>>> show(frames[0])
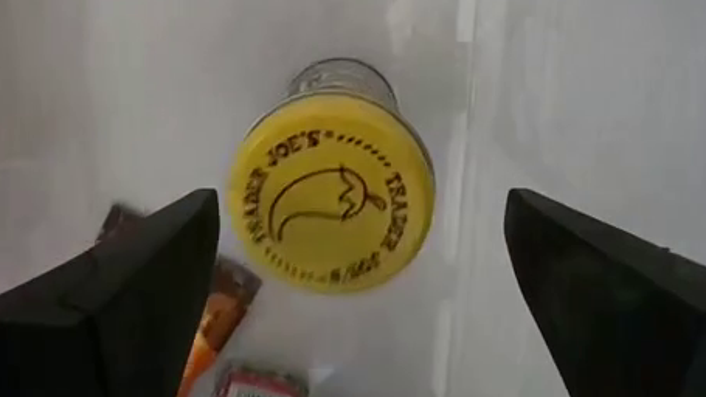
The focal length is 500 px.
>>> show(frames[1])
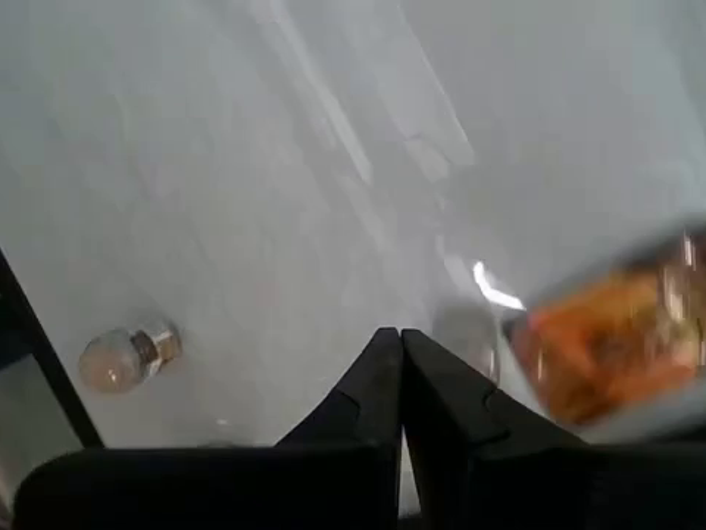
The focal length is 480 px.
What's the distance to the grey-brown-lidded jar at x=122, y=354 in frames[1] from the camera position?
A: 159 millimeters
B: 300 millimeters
B
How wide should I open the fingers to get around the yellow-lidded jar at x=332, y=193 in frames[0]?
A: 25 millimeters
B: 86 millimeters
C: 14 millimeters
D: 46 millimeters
D
